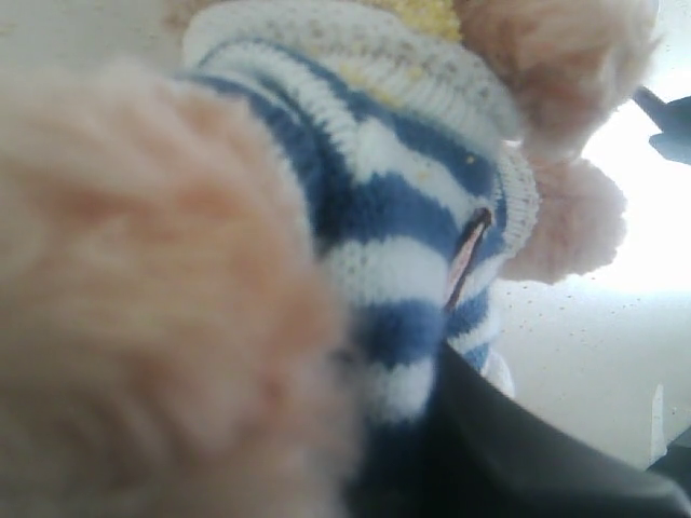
Tell me if point (x=650, y=169) is nearer to the camera than 90 centimeters. Format: JSON

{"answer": true}

From the camera's point of view, how much farther is point (x=671, y=188) than point (x=53, y=25), in cm? No need to be exact. Format: JSON

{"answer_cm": 36}

Need depth of point (x=611, y=282) from the camera. (in cm) No need to be exact. Format: JSON

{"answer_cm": 45}

Depth to point (x=655, y=314), please. (in cm) No need to be exact. Format: JSON

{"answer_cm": 50}

Please report the distance between the lens and point (x=633, y=137). (in cm) No need to be exact. Format: JSON

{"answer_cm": 50}

